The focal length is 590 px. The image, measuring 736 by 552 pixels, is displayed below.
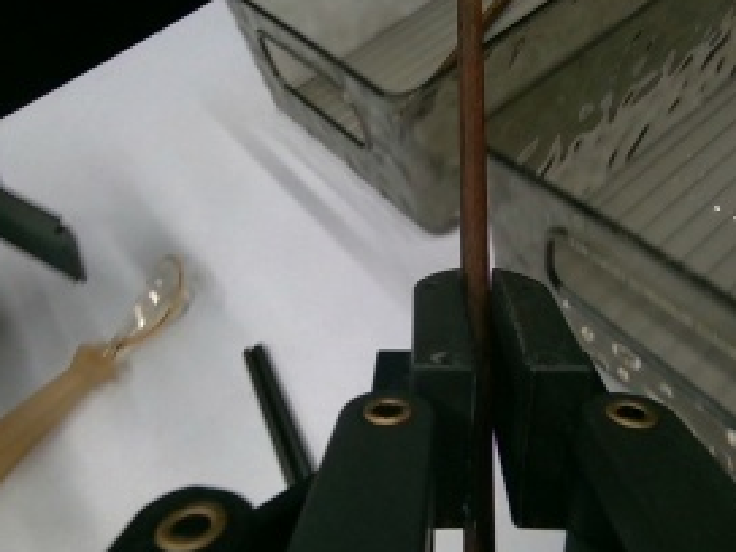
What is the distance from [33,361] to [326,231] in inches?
5.65

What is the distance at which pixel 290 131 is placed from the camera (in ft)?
1.07

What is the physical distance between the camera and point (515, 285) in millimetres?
92

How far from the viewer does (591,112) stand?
21.1cm

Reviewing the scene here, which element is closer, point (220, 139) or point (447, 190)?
point (447, 190)

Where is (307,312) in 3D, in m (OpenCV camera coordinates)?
(-0.025, 0.015, 0.252)

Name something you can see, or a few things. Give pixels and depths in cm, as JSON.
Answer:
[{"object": "translucent amber spoon", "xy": [47, 407], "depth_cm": 24.6}, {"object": "thin brown chopstick", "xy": [472, 123], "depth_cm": 11.2}]

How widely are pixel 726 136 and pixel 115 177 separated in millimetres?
313

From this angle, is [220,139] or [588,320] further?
[220,139]

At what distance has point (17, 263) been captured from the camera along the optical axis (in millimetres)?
320

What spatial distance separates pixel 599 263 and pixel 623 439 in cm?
10.8

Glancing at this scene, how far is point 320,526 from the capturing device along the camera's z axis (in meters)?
0.05

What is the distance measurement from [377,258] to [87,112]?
9.57 inches

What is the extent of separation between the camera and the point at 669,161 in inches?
9.64

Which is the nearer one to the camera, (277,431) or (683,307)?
(683,307)

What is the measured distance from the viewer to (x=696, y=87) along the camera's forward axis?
248mm

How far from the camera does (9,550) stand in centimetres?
22.6

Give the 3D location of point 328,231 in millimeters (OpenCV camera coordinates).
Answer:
(-18, -21, 276)
